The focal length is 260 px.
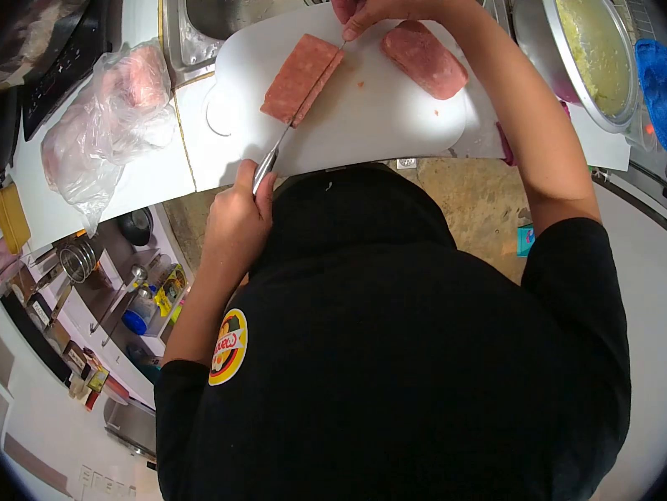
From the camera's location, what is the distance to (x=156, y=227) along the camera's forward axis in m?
1.202

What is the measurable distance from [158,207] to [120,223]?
27.5 cm

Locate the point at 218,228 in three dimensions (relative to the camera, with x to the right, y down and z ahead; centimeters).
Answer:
(-11.9, -2.2, 24.7)

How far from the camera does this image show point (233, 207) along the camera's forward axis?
24.0cm

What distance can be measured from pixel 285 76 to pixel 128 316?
1.259 metres

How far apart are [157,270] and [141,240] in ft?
0.650

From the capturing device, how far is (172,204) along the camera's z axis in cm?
125.2

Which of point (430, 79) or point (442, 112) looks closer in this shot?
point (430, 79)

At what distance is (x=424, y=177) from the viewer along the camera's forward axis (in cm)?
118.2

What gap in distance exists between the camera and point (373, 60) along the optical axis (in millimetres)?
224

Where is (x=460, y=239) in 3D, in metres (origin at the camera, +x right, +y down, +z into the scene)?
(0.748, -0.062, 1.377)

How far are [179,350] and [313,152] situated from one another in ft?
0.974

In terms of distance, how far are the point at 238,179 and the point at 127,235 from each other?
142.3 cm

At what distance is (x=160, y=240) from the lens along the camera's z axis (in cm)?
124.1

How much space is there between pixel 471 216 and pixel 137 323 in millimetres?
1877

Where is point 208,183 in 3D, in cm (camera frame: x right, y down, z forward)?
(-16.5, -8.7, 30.2)

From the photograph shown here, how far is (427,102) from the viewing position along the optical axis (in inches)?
9.65

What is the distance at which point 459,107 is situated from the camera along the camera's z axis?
24.6cm

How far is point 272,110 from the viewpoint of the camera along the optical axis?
214mm
